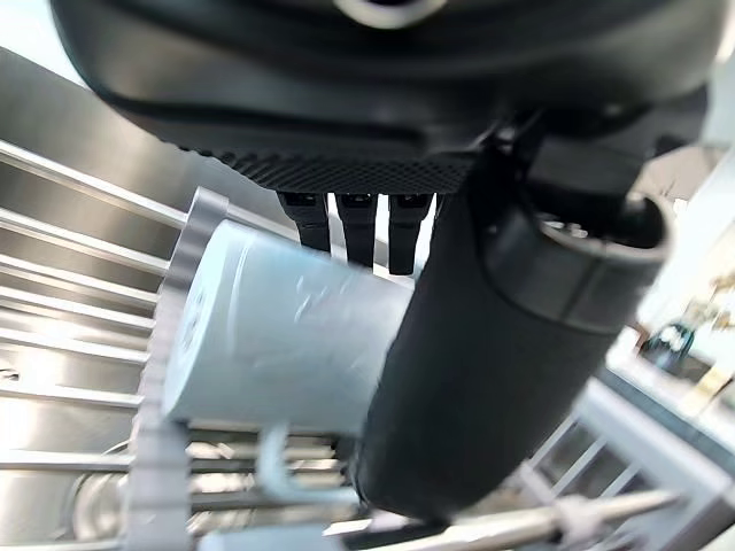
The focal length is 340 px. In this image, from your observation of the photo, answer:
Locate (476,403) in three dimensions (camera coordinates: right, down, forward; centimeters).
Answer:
(1.6, 2.0, 6.1)

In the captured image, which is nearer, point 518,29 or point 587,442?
point 518,29

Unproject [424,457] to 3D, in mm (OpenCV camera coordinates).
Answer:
(8, 34, 70)

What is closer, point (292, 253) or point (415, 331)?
point (415, 331)

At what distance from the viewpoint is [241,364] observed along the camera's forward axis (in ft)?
0.347

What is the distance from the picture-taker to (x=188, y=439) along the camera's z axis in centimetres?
12.7

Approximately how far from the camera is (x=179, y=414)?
0.108 m

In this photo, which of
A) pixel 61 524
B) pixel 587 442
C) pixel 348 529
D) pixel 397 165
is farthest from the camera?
pixel 587 442

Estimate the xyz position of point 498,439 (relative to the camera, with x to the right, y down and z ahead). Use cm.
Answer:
(2.1, 2.7, 6.4)

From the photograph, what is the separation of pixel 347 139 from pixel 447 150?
16mm

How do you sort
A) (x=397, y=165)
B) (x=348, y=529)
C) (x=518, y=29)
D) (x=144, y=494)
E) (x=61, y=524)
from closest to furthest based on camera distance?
(x=518, y=29), (x=397, y=165), (x=348, y=529), (x=144, y=494), (x=61, y=524)

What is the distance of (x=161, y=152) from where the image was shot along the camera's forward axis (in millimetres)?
277

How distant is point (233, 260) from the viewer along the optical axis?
10.2cm

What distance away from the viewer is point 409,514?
8.1cm

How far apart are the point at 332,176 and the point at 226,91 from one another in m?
0.032

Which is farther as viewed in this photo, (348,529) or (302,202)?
(302,202)

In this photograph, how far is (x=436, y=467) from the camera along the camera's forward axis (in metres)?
0.072

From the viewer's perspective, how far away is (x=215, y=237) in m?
0.121

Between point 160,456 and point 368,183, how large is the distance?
0.114 metres

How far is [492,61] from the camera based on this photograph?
3.8 centimetres

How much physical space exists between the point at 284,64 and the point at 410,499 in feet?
0.278

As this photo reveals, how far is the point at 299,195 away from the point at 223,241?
0.028 m

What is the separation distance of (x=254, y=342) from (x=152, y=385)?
6.8 centimetres
